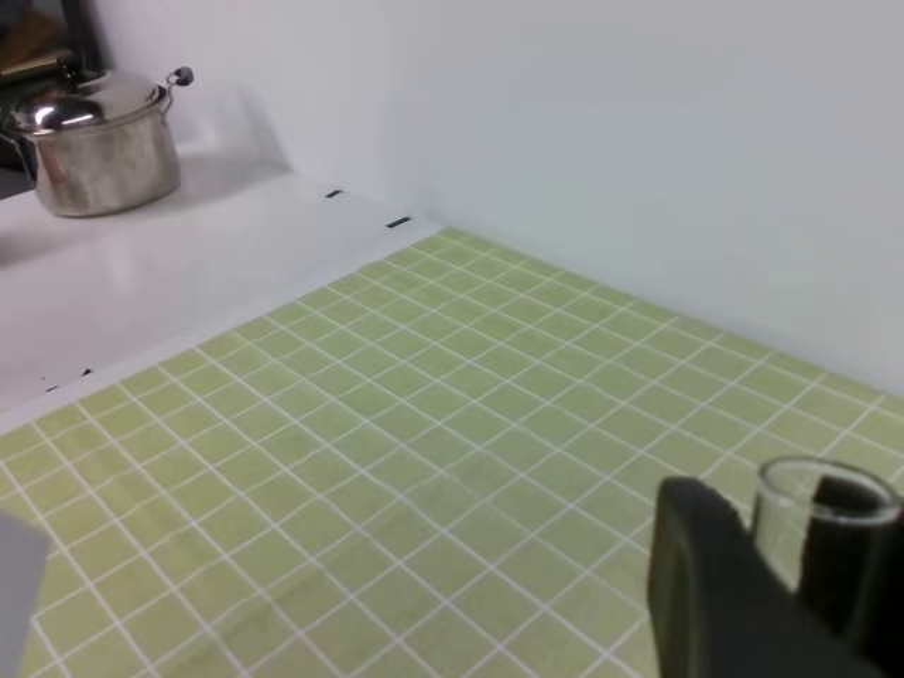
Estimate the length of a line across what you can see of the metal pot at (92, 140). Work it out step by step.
Real span ~ 18.8 cm
Edge pixels: (95, 215), (97, 77)
Span in pixels = sqrt((97 - 95)**2 + (215 - 77)**2) = 138 px
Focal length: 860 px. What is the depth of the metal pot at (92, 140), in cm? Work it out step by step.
Distance from the camera = focal length * real span / span in pixels = 860 * 18.8 / 138 = 117.2 cm
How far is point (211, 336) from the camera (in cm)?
84.7
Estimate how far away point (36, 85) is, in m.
1.426
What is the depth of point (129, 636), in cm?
53.7
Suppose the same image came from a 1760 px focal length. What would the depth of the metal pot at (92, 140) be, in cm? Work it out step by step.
Distance from the camera = focal length * real span / span in pixels = 1760 * 18.8 / 138 = 239.8 cm
